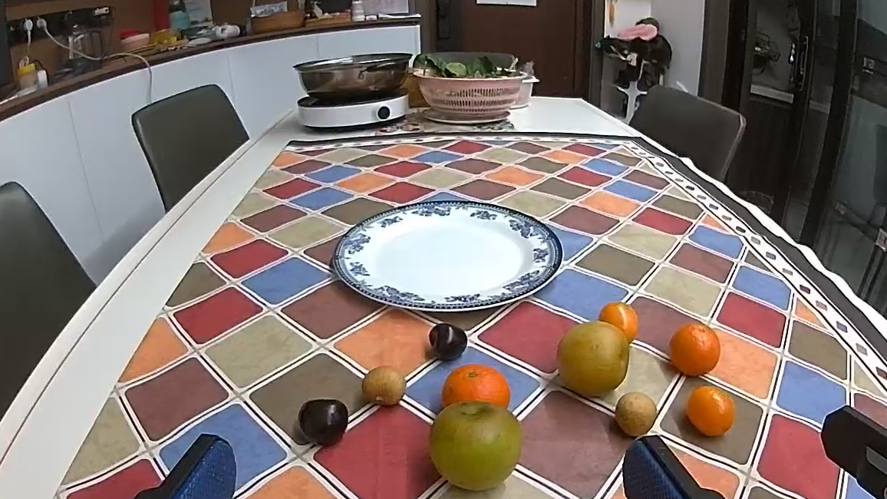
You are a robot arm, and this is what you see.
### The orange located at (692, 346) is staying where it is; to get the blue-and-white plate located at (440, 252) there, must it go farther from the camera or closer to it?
closer

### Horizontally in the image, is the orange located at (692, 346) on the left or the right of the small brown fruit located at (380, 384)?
right

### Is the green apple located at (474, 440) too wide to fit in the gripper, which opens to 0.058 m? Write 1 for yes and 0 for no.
0

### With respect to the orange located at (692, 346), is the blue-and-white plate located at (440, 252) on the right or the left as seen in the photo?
left

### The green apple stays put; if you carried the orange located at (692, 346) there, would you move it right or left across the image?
left

